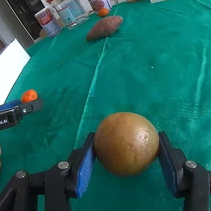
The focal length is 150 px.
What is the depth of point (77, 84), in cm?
22.4
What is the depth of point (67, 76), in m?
0.253
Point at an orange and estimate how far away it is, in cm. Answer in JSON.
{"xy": [29, 95], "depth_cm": 23.0}
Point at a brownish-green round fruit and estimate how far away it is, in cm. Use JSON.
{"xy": [126, 143], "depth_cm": 9.3}
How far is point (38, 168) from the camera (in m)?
0.148
